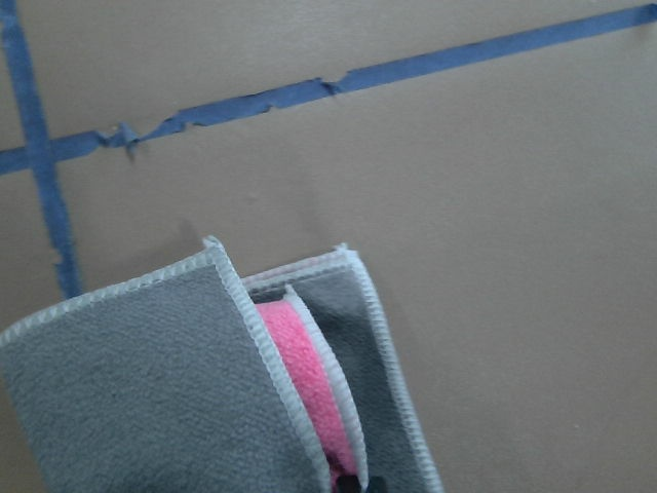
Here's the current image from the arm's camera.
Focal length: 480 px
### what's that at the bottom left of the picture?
a folded grey cloth

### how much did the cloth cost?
can't tell from the photo

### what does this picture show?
grey and pink cloth with whitish stitched edges, folded on a brownish surface marked with crossing strips of blue tape.

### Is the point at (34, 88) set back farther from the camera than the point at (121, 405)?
yes

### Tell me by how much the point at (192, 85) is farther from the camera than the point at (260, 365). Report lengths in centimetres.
5.0

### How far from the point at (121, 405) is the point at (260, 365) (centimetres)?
5.0

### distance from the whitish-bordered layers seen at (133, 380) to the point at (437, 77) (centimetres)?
18.8

